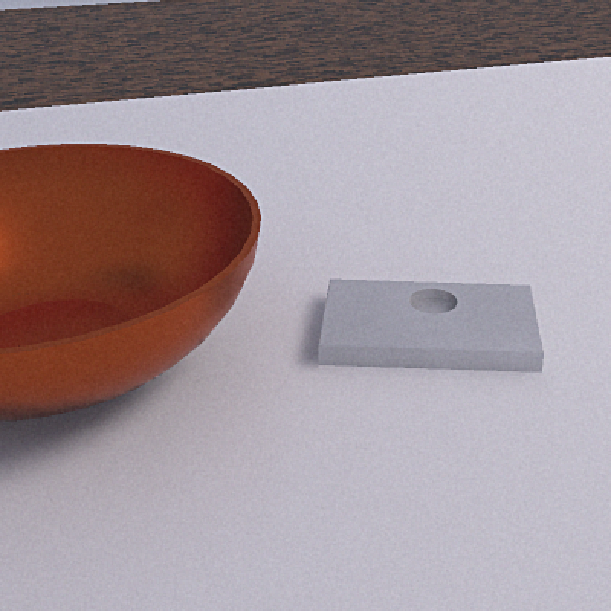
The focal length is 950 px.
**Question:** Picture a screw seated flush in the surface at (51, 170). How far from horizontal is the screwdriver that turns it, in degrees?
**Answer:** 15

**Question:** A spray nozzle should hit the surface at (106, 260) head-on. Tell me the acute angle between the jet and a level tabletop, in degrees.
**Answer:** 55

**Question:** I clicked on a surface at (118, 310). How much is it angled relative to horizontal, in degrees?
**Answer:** 2

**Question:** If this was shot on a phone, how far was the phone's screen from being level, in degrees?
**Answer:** 59

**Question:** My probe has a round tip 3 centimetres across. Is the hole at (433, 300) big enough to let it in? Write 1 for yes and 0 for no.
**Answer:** 0

